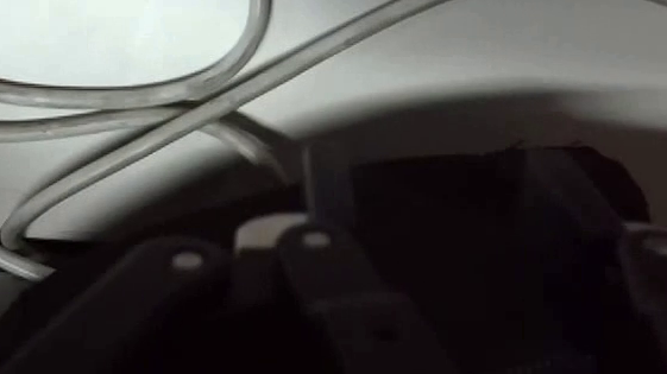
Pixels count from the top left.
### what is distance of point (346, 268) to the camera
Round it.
~0.12 meters

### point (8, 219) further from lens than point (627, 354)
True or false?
True

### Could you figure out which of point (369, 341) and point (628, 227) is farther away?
Point (628, 227)

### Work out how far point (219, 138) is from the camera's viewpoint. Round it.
~0.38 meters

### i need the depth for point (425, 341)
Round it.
~0.10 meters

